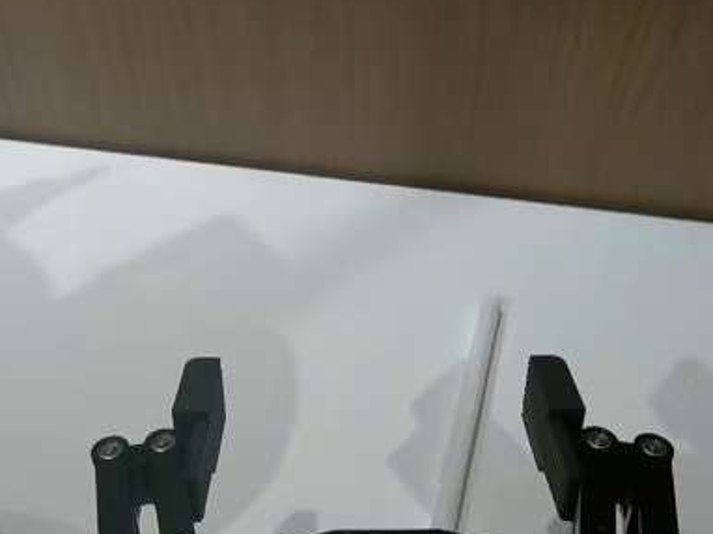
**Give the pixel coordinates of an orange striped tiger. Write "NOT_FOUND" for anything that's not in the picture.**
NOT_FOUND

